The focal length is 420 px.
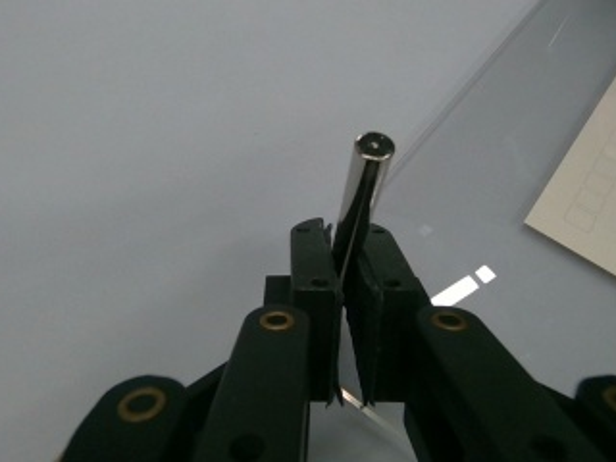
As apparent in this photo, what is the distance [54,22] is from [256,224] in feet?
0.509

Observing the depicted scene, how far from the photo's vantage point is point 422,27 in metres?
0.214

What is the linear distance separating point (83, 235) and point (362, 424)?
0.330 feet

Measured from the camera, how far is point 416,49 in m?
0.203

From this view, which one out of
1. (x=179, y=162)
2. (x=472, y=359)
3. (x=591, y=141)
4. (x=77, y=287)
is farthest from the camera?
(x=591, y=141)

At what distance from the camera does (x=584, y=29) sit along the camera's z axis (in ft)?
0.729

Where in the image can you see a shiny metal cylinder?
(366, 181)

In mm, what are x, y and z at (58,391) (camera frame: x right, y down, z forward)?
(-64, 41, 105)

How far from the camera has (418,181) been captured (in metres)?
0.154

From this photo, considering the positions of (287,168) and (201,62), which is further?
(201,62)

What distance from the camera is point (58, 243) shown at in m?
0.129

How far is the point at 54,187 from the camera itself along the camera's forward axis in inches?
5.54

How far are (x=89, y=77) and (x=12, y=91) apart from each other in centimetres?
3.0

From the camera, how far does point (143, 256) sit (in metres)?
0.128

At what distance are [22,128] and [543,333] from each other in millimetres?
194

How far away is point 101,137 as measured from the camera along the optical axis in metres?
0.155

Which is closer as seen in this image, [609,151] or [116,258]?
[116,258]

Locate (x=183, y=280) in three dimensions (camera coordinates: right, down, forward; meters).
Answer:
(-0.038, 0.015, 0.125)
